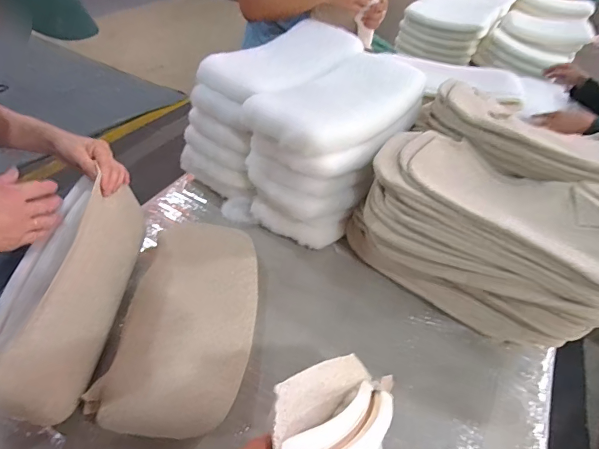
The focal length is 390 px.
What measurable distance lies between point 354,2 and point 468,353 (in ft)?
3.104

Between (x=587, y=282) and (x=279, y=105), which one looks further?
(x=279, y=105)

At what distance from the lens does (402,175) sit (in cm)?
74.0

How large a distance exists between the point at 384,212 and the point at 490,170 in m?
0.265

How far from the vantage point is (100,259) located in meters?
0.679

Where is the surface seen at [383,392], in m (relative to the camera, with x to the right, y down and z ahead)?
(0.123, 0.248, 0.573)

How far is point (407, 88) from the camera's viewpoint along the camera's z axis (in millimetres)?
863

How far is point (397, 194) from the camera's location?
28.99 inches

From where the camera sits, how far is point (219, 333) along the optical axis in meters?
0.697

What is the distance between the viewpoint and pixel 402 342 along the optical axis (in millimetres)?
808

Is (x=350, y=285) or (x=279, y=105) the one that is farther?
(x=350, y=285)

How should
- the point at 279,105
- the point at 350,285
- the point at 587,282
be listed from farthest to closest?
1. the point at 350,285
2. the point at 279,105
3. the point at 587,282

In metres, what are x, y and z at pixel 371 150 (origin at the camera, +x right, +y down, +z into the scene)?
(0.145, -0.149, 0.788)

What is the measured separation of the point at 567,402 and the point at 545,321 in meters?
1.154

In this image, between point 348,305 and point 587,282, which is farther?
point 348,305

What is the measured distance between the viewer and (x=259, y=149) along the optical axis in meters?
0.832

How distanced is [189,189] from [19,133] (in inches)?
16.23

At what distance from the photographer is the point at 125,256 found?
791 mm

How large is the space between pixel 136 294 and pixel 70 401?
22.1 centimetres

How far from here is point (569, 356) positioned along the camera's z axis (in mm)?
1633

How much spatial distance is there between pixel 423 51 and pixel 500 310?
179.2cm

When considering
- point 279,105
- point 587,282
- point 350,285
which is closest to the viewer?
point 587,282

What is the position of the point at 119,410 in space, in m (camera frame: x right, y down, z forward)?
(-0.276, 0.285, 0.596)
